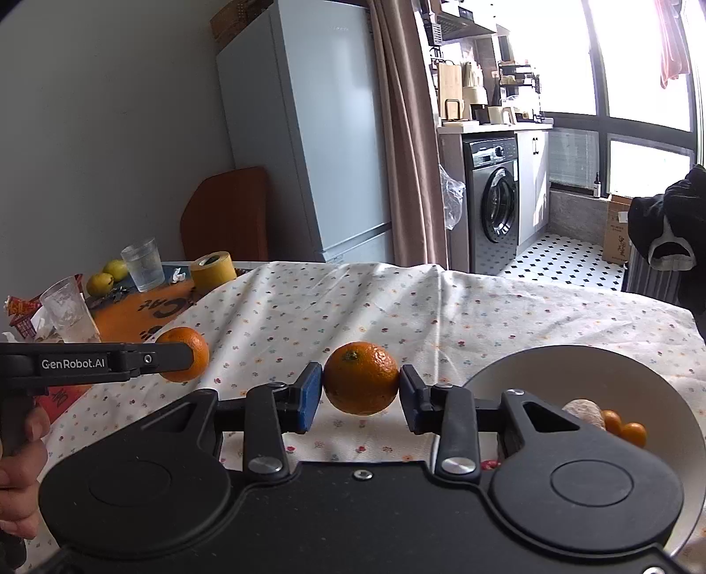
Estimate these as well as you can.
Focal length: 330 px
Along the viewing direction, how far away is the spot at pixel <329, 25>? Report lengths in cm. 80.6 centimeters
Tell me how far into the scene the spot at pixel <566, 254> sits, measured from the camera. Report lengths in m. 2.025 meters
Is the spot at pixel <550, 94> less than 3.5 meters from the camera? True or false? true
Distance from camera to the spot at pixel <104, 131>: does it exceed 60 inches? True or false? false
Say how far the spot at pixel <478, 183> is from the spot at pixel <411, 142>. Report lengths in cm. 59.8 centimeters
